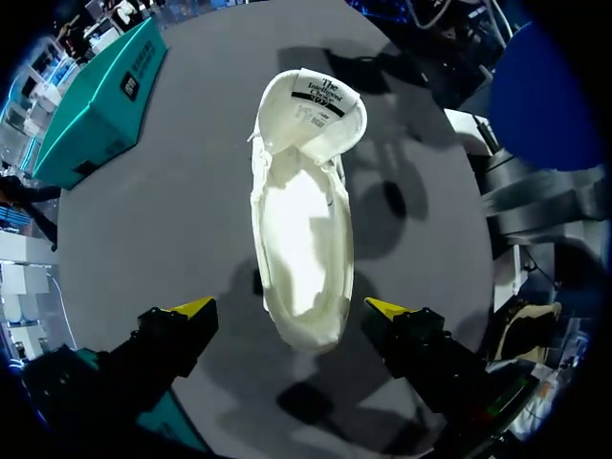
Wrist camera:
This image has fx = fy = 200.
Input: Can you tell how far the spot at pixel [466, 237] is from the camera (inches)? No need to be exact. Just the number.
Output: 10
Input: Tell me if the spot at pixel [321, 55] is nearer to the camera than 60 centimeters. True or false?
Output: true
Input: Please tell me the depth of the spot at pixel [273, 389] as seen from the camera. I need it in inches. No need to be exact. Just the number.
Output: 8
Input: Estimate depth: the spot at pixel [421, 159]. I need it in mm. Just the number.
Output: 268
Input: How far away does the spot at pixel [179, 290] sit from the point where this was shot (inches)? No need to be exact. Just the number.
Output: 9
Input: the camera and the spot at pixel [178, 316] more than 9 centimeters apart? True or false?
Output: false
